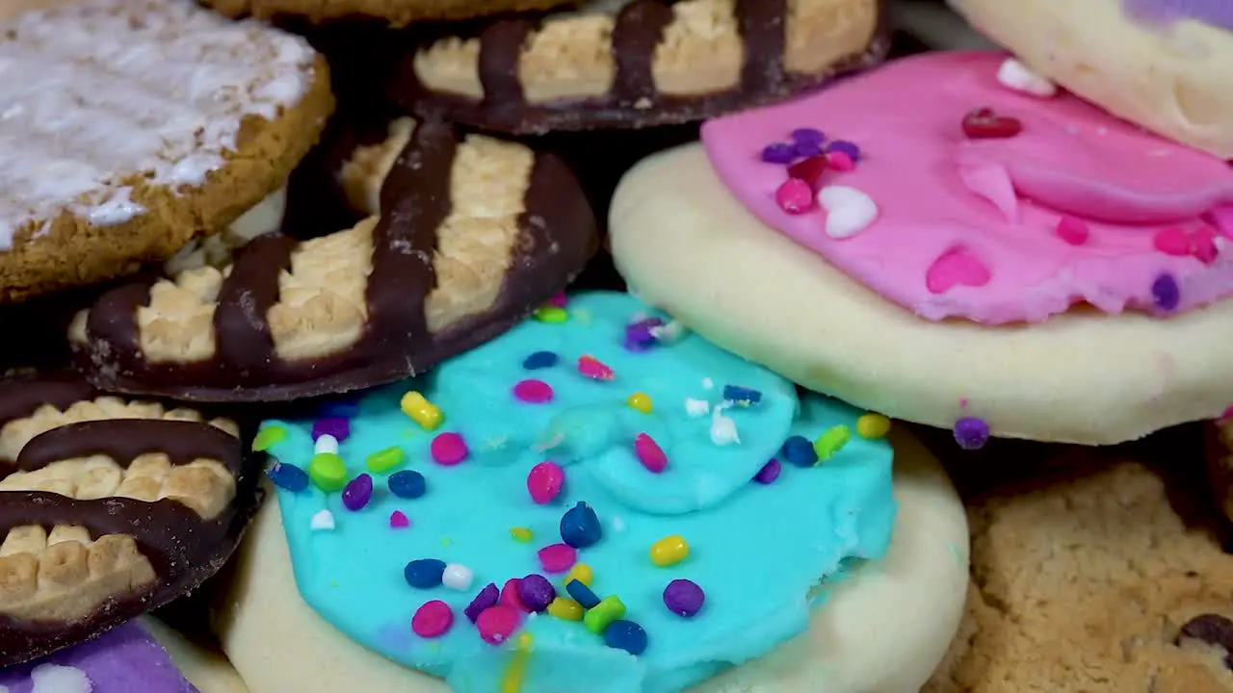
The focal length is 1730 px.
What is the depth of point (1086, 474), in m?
0.202
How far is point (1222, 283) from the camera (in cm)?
17.9
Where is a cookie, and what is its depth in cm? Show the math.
Position in the image: (355, 281)
Edges: (89, 377), (585, 200)
Size in the image = sqrt((585 - 89)^2 + (377 - 200)^2) = 527 px
Physical size ≈ 5.7 cm
Distance from the camera = focal length * physical size / size in the image = 1730 * 5.7 / 527 = 18.7 cm
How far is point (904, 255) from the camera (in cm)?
18.0
